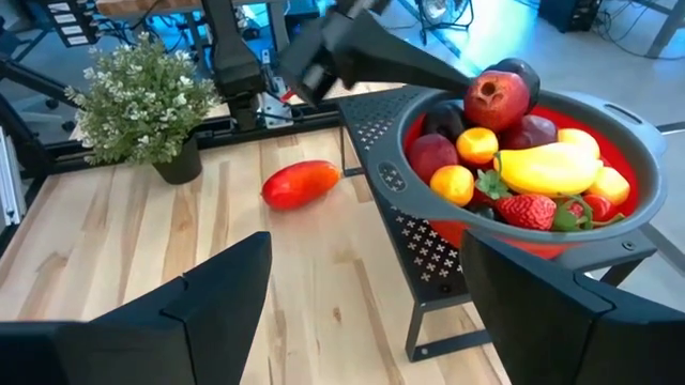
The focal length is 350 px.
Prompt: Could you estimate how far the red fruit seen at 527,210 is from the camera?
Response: 0.22m

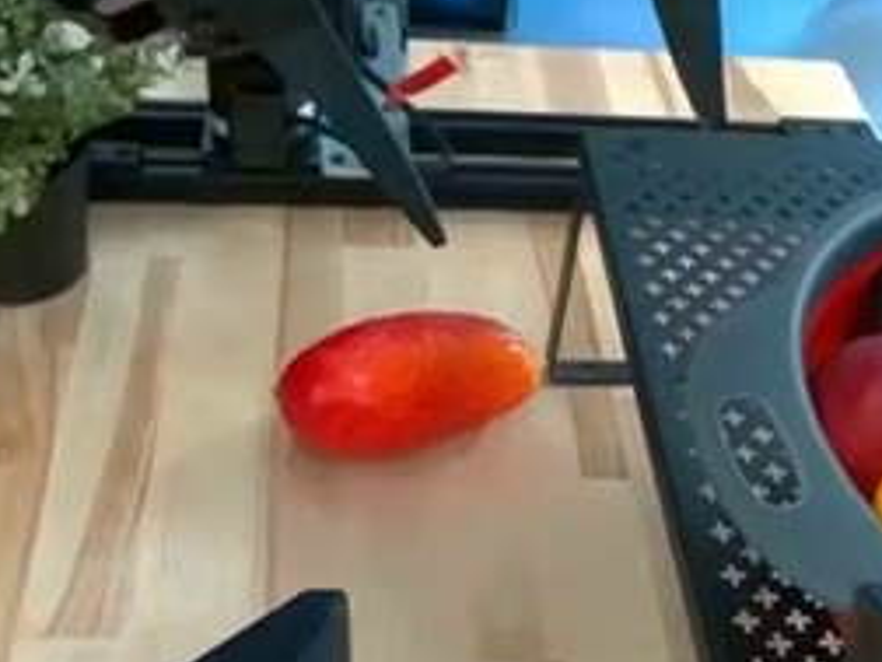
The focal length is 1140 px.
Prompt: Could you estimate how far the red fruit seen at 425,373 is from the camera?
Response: 0.51m

